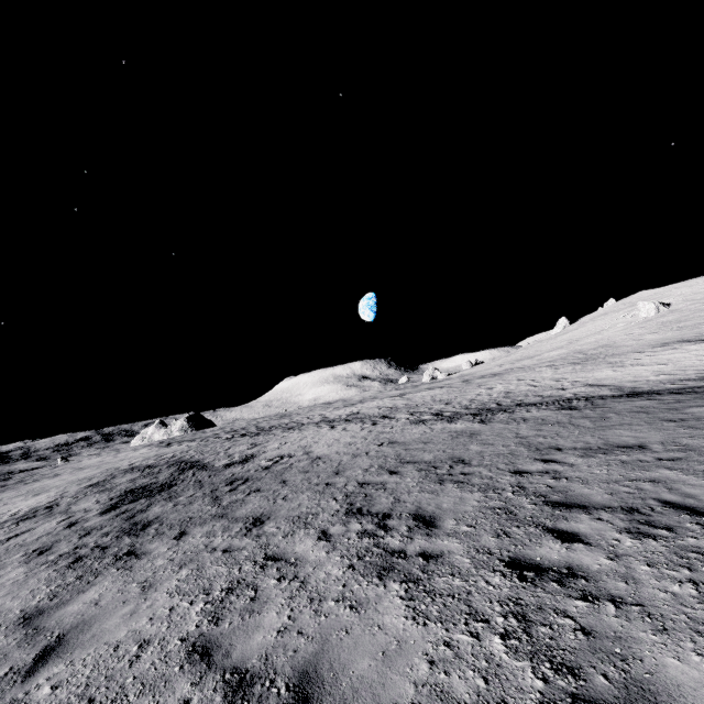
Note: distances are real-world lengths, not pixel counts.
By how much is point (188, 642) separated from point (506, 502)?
557 cm

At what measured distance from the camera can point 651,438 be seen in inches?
354

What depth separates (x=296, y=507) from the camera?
29.5 feet

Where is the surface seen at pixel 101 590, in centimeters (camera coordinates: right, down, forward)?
(-451, 429, 635)

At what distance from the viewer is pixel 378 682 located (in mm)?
3223

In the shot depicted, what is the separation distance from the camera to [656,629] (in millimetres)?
3209

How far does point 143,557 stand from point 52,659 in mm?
3143

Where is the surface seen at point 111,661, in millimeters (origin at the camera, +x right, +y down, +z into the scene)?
(-2915, 3756, 4270)

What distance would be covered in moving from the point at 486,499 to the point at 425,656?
4153 millimetres

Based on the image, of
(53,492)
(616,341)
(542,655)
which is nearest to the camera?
(542,655)

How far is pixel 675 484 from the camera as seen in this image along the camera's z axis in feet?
20.0

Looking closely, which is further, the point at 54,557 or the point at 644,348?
the point at 644,348

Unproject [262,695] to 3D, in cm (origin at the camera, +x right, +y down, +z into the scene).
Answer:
(-85, 325, 333)

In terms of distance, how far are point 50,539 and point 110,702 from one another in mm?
9842

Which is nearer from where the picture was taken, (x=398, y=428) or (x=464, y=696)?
(x=464, y=696)

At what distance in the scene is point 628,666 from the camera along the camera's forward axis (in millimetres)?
2906

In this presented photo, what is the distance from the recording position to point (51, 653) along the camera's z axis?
4.68 meters

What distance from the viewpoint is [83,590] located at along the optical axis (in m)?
6.50

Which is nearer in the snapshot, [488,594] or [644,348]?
[488,594]

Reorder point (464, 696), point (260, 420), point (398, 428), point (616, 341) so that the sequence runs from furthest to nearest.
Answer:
point (260, 420), point (616, 341), point (398, 428), point (464, 696)

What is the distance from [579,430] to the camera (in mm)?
11297

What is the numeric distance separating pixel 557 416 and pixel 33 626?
1622 cm

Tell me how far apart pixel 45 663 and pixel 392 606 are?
4483mm
